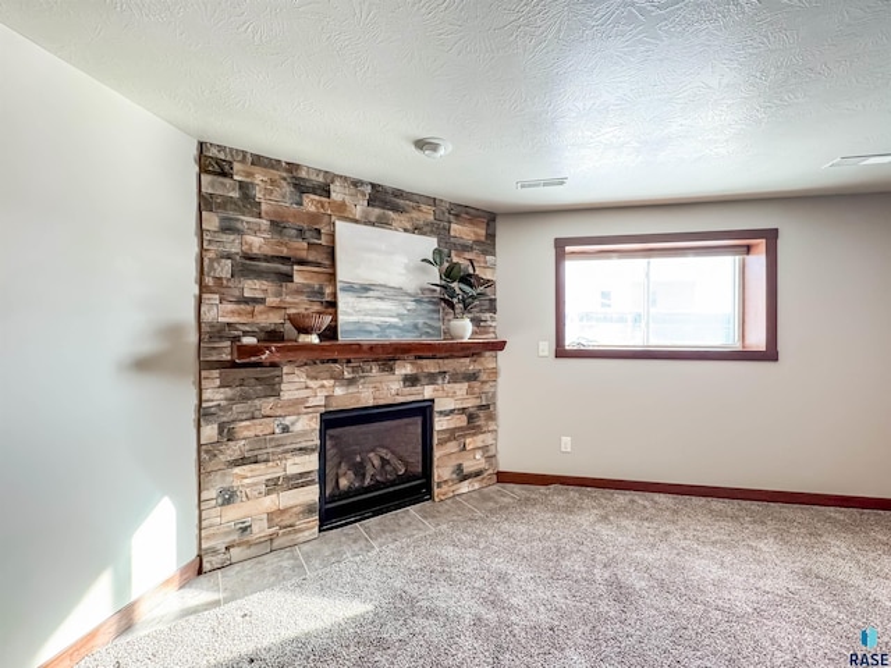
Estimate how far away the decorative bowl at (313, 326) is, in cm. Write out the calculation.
Endpoints: (287, 317), (332, 317)
Physical span ≈ 25.6 cm
Span in the image = 332 - 287 = 45 px
Focal length ≈ 440 px
Depth = focal length × physical span / span in the image = 440 × 25.6 / 45 = 250.3 cm
